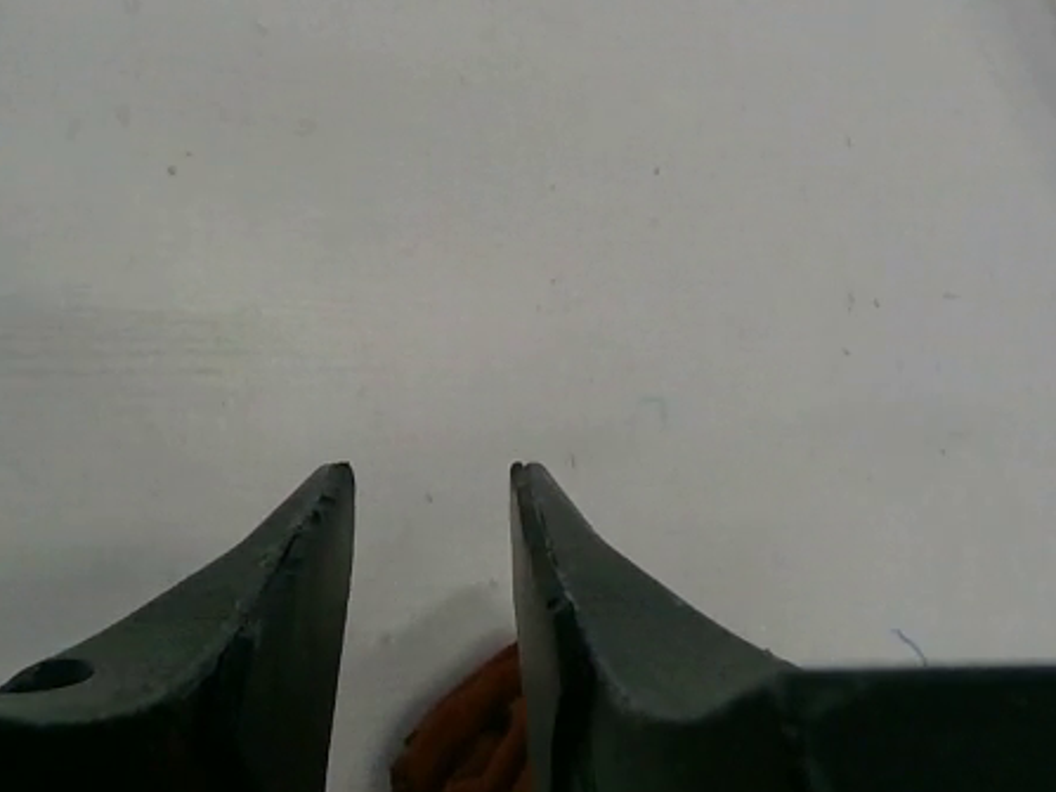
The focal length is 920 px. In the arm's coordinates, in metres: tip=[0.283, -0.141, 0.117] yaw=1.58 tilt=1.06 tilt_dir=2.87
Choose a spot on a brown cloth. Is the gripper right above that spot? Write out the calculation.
Brown cloth: at (461, 783)
Going straight down, the gripper lands at: (267, 471)
Error right in the image ≈ 0.048 m
Error up in the image ≈ -0.080 m
Image right, in the arm's axes = (cos(yaw), sin(yaw)) = (cos(1.58), sin(1.58)) = (-0.009, 1.000)
Image up, in the arm's axes = (-sin(yaw), cos(yaw)) = (-1.000, -0.009)
Move = error right · image right + error up · image up = 0.048 · (-0.009, 1.000) + (-0.080) · (-1.000, -0.009) = (0.080, 0.049) m
New position = tip + move = (0.283, -0.141) + (0.080, 0.049) = (0.363, -0.092) m
Distance to move = √(0.080² + 0.049²) = 0.094 m
Lined up (within 0.02 m)? 0.094 ≥ 0.02, so no
